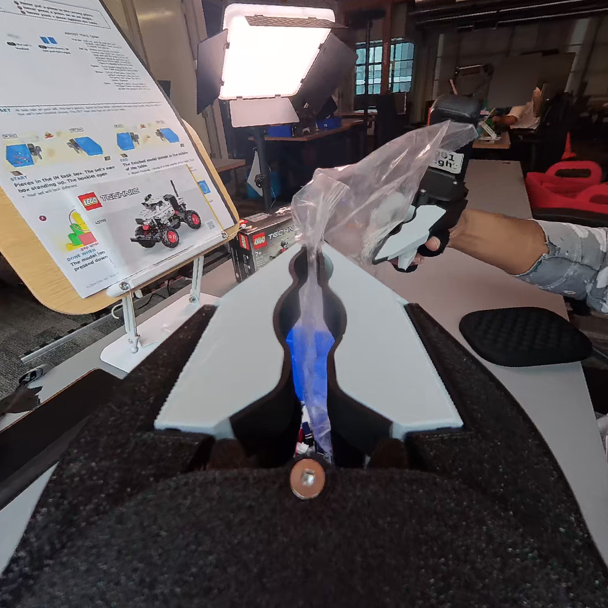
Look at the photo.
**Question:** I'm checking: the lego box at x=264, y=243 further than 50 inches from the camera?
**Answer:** no

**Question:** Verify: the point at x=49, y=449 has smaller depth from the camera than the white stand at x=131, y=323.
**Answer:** yes

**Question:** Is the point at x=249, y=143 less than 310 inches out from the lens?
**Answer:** yes

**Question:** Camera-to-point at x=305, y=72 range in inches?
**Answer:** 27.5

